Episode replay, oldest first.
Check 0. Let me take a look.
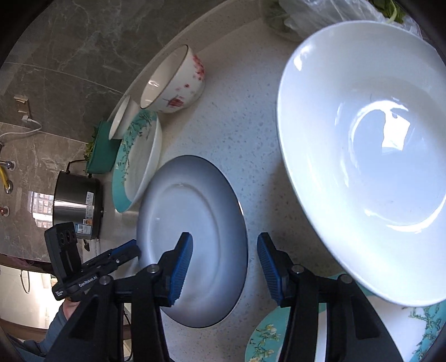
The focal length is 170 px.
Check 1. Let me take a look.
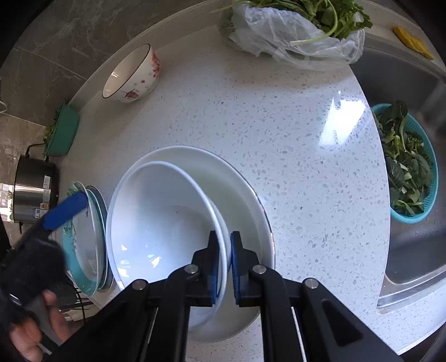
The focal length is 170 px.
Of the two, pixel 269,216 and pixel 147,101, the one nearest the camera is pixel 269,216.
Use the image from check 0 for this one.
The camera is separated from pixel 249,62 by seventeen centimetres.
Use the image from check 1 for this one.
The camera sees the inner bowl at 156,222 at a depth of sixteen centimetres.
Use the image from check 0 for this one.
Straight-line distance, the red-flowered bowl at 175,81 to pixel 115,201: twenty-four centimetres.
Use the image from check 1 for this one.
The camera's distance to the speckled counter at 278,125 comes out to fifteen centimetres.
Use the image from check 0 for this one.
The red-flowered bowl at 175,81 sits seventeen centimetres from the camera.
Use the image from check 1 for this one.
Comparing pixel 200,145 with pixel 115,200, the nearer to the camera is pixel 115,200.
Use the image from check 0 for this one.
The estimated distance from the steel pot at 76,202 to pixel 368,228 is sixty-five centimetres.
